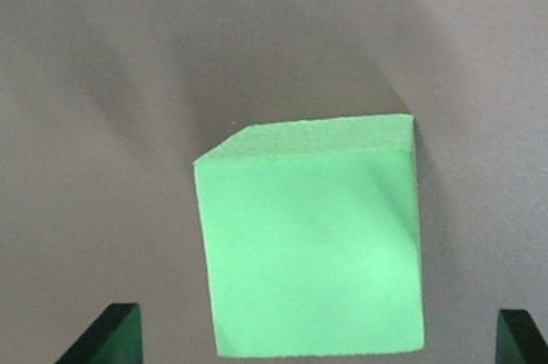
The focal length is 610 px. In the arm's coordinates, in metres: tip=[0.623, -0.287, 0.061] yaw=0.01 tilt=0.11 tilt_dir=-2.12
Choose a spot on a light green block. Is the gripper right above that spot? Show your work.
Light green block: at (310, 235)
Spot straight below the gripper: (322, 329)
Gap right in the picture ≈ -0.003 m
Gap up in the picture ≈ 0.028 m
Picture right, in the arm's axes = (cos(yaw), sin(yaw)) = (cos(0.01), sin(0.01)) = (1.000, 0.010)
Picture up, in the arm's axes = (-sin(yaw), cos(yaw)) = (-0.010, 1.000)
Move = gap right · picture right + gap up · picture up = -0.003 · (1.000, 0.010) + 0.028 · (-0.010, 1.000) = (-0.003, 0.028) m
Target = tip + move = (0.623, -0.287) + (-0.003, 0.028) = (0.620, -0.259) m
Length of the move = √((-0.003)² + 0.028²) = 0.028 m
Lined up (within 0.02 m)? 0.028 ≥ 0.02, so no
